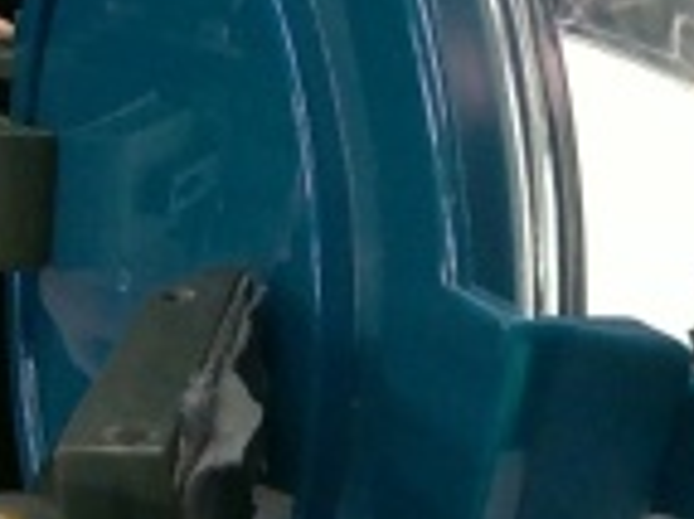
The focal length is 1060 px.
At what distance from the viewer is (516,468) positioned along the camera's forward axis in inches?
2.81

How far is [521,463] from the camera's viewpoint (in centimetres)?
7.1

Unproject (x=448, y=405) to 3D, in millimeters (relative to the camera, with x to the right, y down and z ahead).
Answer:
(7, 10, 75)

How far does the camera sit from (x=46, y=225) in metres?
0.191

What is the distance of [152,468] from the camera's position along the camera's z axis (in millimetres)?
64

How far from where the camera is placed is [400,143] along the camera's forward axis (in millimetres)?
83

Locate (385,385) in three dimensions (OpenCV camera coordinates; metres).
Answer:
(0.003, 0.010, 0.083)

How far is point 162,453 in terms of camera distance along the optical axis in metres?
0.064

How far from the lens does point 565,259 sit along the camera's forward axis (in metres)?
0.080

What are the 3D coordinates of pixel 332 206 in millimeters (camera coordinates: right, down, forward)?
(-1, -4, 89)

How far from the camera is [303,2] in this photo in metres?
0.098

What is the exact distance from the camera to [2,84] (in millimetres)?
233
